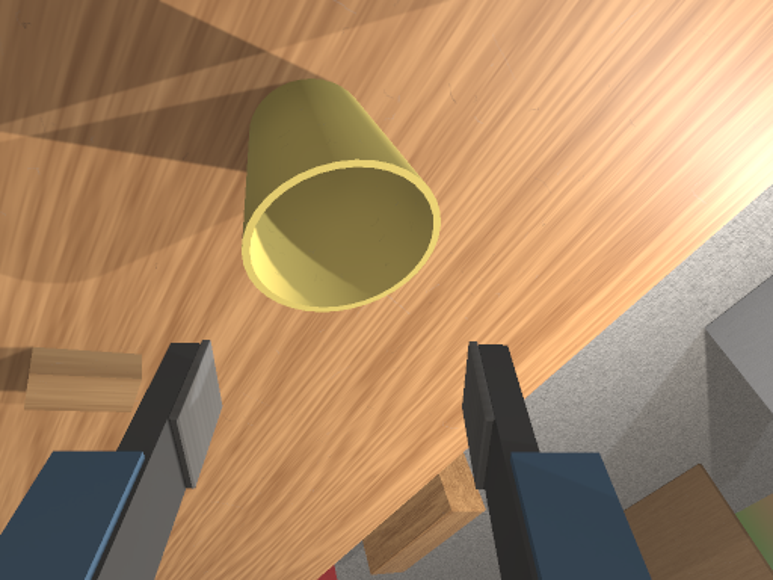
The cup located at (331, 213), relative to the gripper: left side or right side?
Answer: left
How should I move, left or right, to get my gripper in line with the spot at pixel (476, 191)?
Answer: right
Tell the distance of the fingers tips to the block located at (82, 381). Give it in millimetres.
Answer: 241 mm
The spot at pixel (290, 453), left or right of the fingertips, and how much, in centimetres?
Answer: 6.8 cm to the left
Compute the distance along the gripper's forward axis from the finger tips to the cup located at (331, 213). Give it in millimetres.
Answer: 137 mm
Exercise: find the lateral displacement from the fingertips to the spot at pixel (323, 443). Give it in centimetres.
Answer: 4.0 cm to the left
